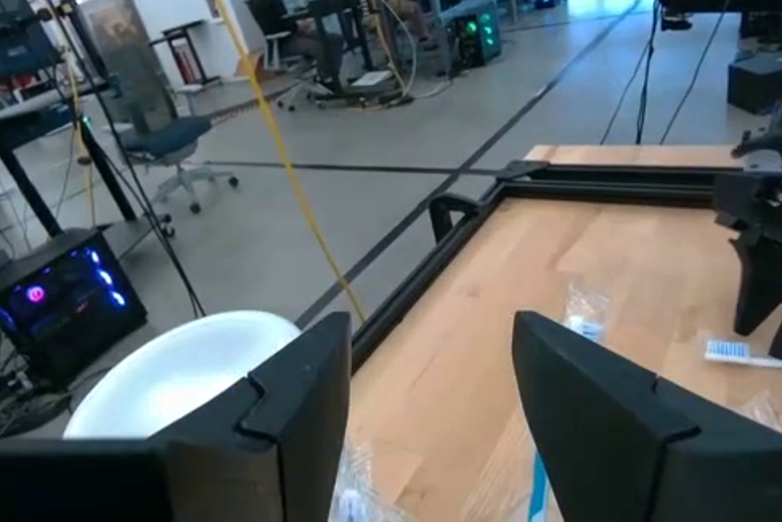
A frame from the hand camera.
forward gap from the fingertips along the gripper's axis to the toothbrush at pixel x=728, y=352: 264mm.
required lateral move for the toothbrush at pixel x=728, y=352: Right.
